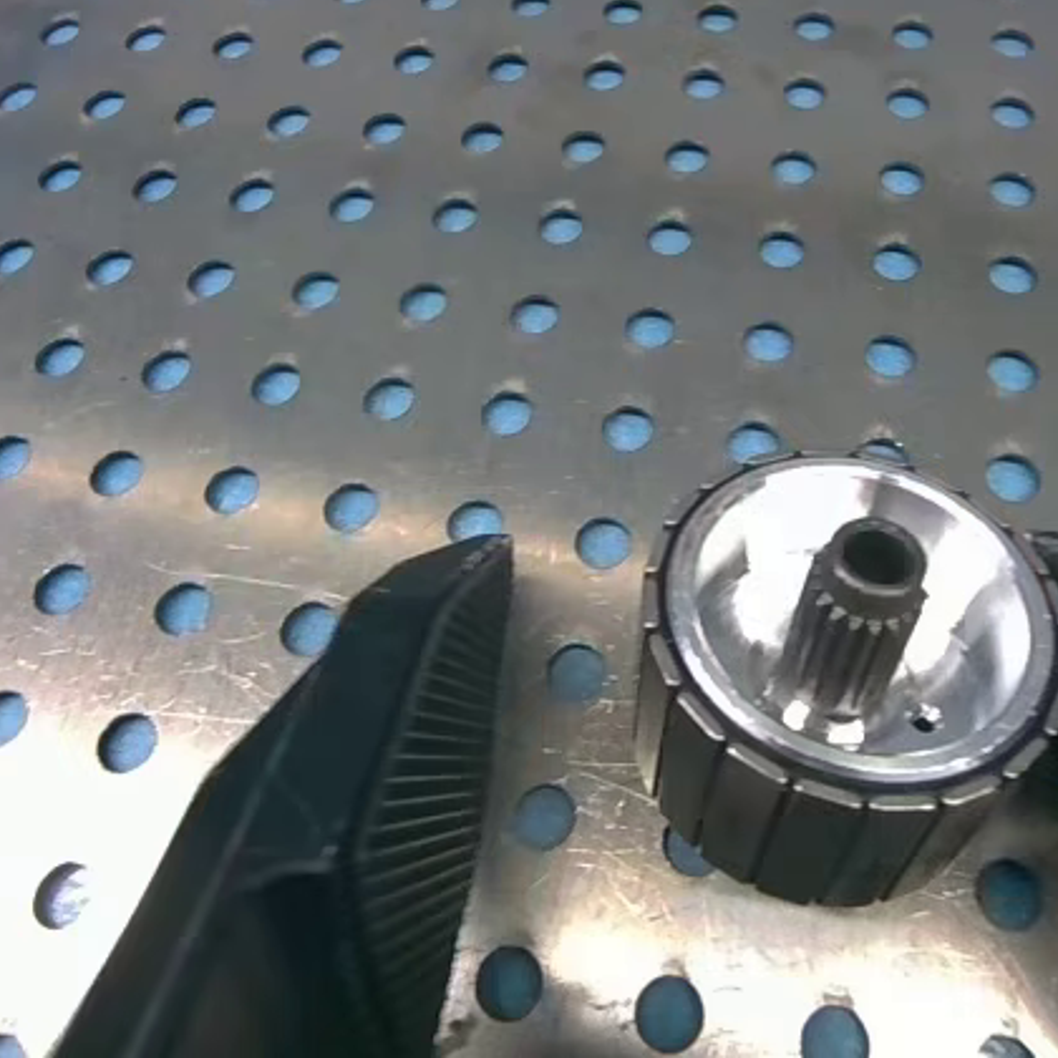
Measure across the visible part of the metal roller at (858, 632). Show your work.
Physical size ≈ 4.2 cm
Endpoints: (843, 903), (869, 458)
Apparent size = sqrt((869 - 843)^2 + (903 - 458)^2) = 446 px
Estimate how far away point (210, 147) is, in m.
0.155
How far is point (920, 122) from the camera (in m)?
0.154
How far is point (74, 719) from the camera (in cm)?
10.8
